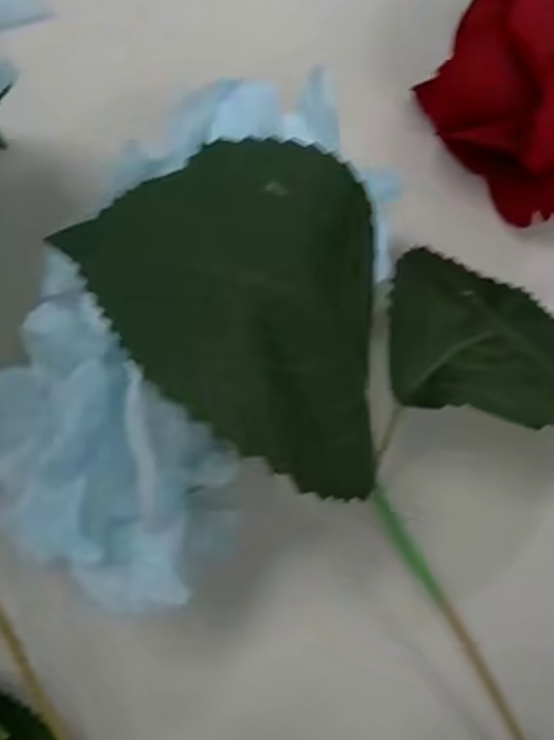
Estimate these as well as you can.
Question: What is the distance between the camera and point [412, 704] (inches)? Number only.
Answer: 9.2

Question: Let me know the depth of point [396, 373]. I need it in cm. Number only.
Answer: 23.3

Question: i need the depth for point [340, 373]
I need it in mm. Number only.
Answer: 173

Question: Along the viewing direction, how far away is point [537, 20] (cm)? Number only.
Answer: 25.1

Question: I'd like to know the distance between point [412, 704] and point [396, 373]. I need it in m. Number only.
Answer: 0.104

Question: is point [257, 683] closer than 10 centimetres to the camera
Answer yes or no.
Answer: No

